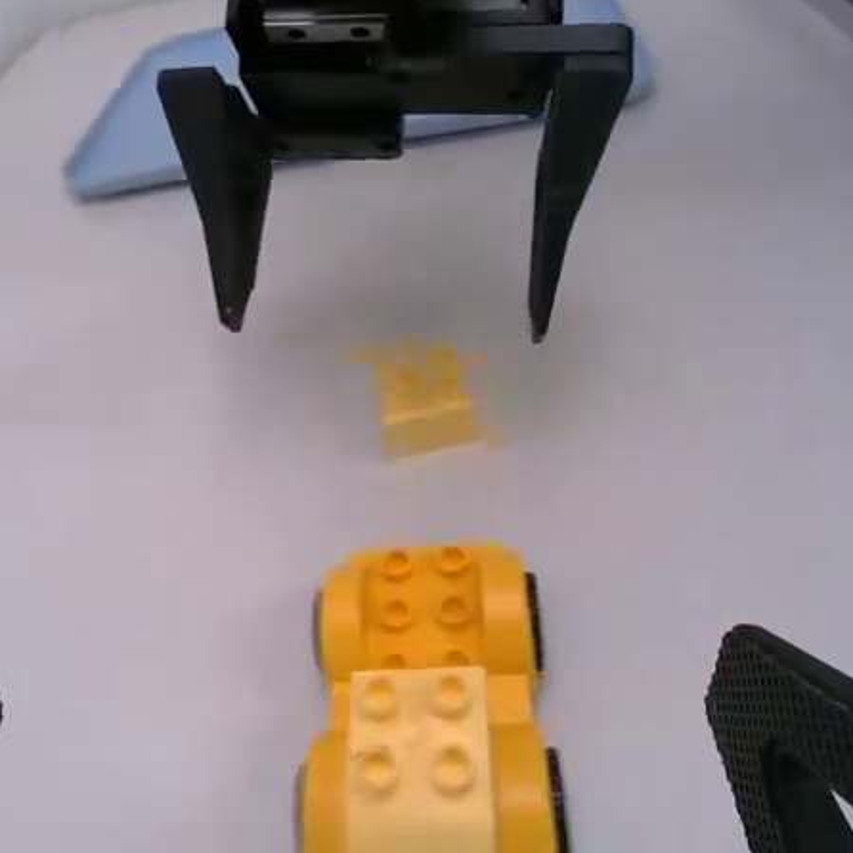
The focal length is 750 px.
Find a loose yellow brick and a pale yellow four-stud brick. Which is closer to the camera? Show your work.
Loose yellow brick: pixel (427, 415), depth ≈ 26.5 cm
Pale yellow four-stud brick: pixel (417, 764), depth ≈ 16.0 cm
Compare the depths: 16.0 < 26.5
Answer: pale yellow four-stud brick
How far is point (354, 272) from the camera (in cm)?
36.8
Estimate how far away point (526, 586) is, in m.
0.200
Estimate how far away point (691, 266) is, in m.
0.320
